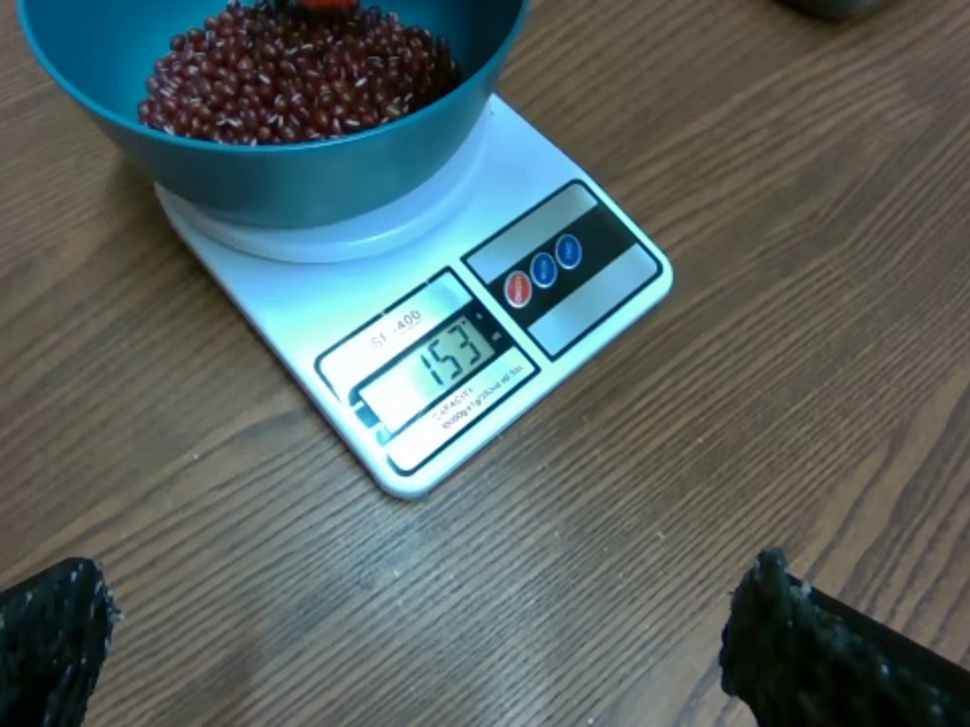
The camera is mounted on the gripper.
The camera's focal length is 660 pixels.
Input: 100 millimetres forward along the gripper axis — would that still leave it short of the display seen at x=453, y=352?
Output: Yep.
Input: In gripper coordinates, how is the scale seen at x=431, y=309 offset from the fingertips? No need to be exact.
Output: Right by 1 millimetre, down by 20 millimetres, forward by 167 millimetres.
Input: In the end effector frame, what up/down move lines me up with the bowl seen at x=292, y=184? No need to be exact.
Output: Up by 34 millimetres.
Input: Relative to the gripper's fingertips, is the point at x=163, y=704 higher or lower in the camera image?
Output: In the camera image, the point at x=163, y=704 appears lower than the gripper's fingertips.
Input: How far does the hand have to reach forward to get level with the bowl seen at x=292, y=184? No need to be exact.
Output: 131 millimetres.
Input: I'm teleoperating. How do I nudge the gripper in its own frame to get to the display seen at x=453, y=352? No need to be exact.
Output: Right by 9 millimetres, down by 33 millimetres, forward by 156 millimetres.
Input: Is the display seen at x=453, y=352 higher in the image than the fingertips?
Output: Yep.
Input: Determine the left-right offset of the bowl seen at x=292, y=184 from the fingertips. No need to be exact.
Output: Left by 41 millimetres.
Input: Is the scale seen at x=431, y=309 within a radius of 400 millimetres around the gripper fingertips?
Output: Yep.
